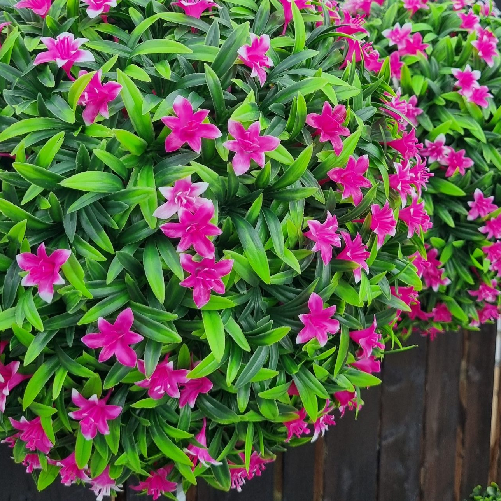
As the crow flies, the pink flower with white centre at column 115, row 340 to the hanging flower ball at column 479, row 151 is 45.1 centimeters.
The real-world width of the pink flower with white centre at column 115, row 340 is close to 4.0 centimeters.
The hanging flower ball at column 479, row 151 appears at a camera distance of 86.6 centimeters.
